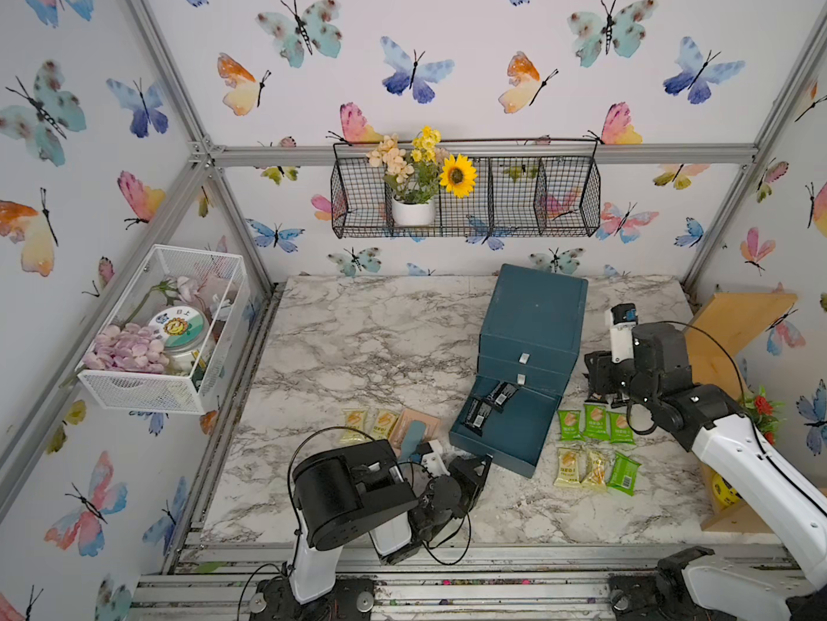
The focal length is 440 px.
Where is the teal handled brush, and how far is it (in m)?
(414, 436), 0.934 m
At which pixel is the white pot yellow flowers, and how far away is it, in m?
(418, 168), 0.869 m
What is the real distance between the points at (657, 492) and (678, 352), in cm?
41.8
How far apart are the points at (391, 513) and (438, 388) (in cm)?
52.1
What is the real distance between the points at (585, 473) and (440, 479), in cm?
34.1
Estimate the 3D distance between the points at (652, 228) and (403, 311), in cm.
67.6
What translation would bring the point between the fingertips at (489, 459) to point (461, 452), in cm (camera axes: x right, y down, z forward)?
-5.6, -0.3, 3.8
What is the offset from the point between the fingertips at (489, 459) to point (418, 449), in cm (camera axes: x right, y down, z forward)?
-14.0, -2.5, -2.4
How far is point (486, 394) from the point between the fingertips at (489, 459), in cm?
15.0
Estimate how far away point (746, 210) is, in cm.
103.8
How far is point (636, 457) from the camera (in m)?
0.919
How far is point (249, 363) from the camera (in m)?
1.109
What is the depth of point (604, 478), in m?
0.877
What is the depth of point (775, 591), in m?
0.499
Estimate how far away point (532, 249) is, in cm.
119.0
